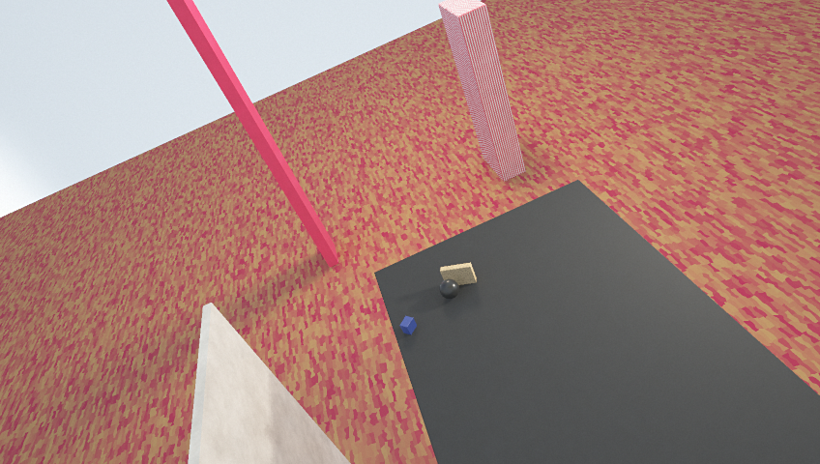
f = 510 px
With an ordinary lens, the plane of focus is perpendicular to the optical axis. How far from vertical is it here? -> 37 degrees
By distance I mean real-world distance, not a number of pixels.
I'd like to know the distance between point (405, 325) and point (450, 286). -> 0.12 m
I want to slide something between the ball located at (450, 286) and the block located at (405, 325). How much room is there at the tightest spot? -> 0.08 m
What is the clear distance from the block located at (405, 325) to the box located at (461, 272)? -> 0.11 m
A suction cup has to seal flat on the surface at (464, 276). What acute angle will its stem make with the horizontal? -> 0 degrees
